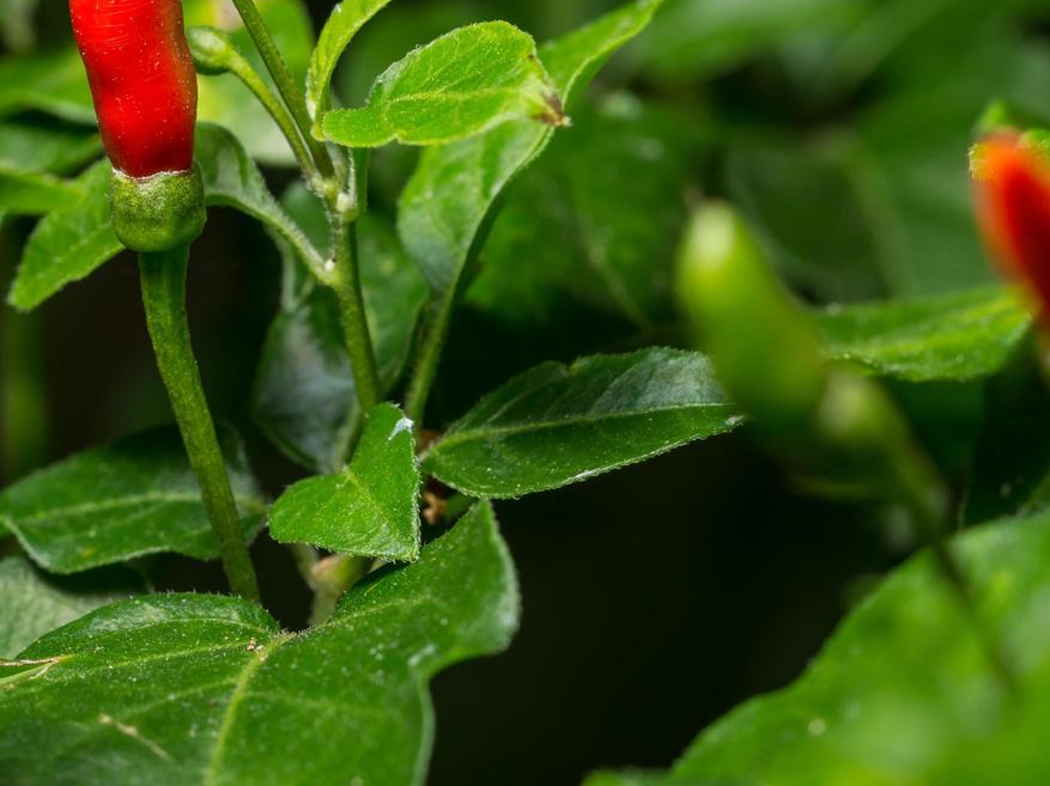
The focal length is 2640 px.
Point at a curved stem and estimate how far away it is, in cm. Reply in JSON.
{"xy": [193, 408], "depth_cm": 19.1}
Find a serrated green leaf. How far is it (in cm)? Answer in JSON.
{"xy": [107, 507], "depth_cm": 20.7}
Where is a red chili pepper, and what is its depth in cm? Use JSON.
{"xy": [119, 0], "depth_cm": 17.9}
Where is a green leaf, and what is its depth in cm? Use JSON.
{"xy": [510, 146], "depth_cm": 20.4}
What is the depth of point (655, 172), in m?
0.249
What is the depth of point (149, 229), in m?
0.185
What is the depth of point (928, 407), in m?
0.223
